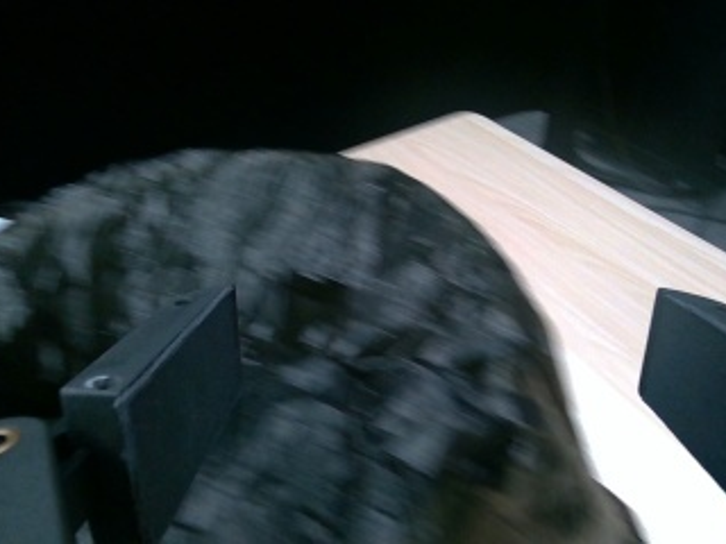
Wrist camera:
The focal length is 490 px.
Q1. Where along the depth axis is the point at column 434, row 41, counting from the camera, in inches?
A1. 51.6 inches

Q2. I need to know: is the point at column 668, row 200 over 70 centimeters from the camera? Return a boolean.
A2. true

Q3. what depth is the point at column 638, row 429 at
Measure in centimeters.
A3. 32.4 centimeters

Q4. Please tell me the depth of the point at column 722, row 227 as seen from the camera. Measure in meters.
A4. 1.496 meters

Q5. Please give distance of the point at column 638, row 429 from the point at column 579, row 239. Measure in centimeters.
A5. 20.4 centimeters

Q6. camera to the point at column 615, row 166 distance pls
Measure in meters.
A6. 1.624 meters

